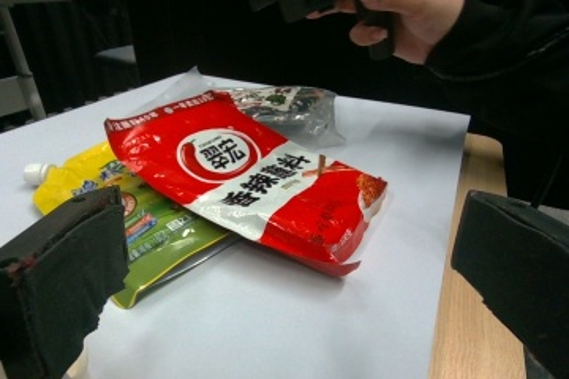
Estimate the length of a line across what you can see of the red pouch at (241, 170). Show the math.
True size ≈ 21.7 cm
Edge pixels: (137, 112), (362, 237)
Size in the image = sqrt((362 - 137)^2 + (237 - 112)^2) = 257 px
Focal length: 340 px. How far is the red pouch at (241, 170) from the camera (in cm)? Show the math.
Distance = focal length * true size / size in the image = 340 * 21.7 / 257 = 28.7 cm
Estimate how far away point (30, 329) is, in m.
0.055
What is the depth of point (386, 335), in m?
0.189
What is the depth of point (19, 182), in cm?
32.4
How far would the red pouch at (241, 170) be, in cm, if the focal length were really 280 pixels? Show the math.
Distance = focal length * true size / size in the image = 280 * 21.7 / 257 = 23.6 cm
